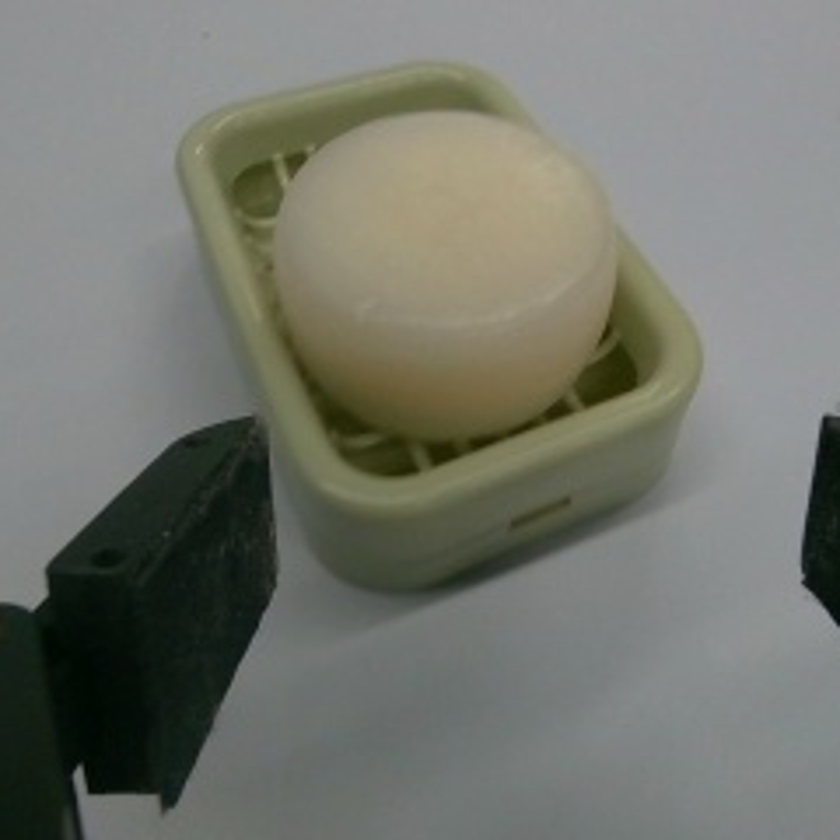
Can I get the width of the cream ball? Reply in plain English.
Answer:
63 mm or so.
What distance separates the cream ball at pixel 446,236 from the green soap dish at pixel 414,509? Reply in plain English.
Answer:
Roughly 49 mm in a straight line.
